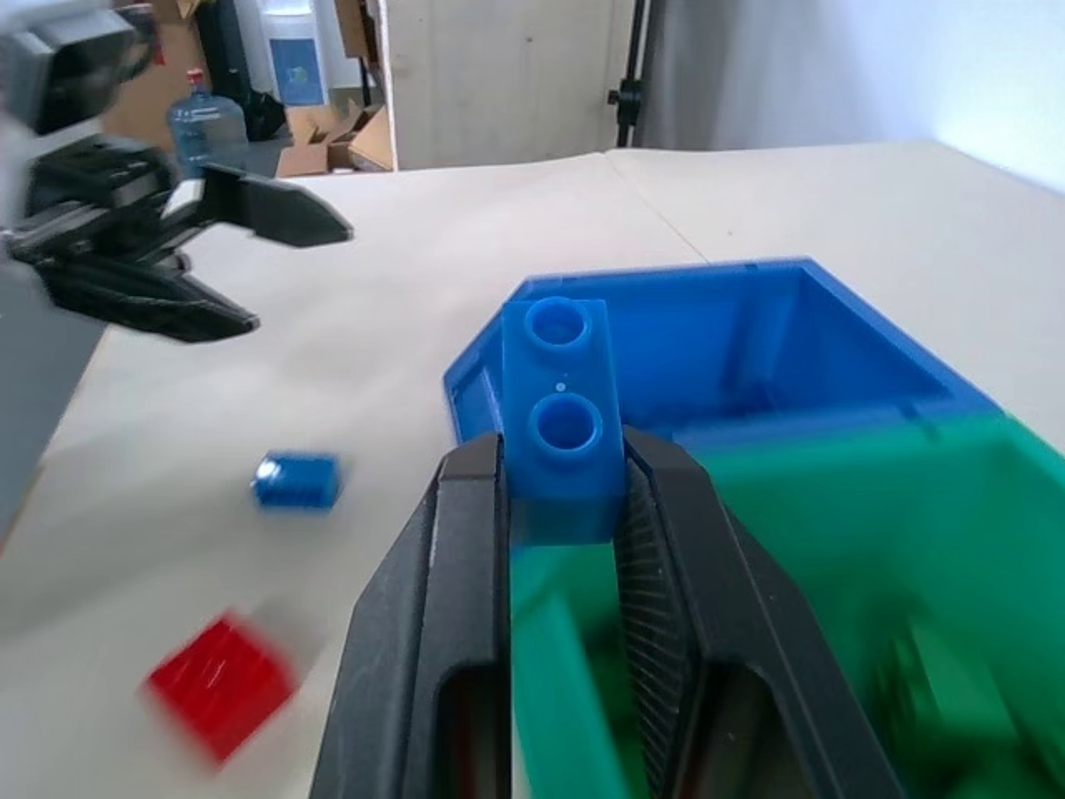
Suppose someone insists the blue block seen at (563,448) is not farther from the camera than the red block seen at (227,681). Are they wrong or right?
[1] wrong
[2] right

[2] right

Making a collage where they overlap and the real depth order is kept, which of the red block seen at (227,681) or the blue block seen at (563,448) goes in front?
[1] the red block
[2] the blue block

[2] the blue block

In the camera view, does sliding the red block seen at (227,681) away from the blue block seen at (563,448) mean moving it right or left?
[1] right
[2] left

[2] left

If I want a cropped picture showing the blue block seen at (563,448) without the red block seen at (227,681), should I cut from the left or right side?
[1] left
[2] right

[1] left

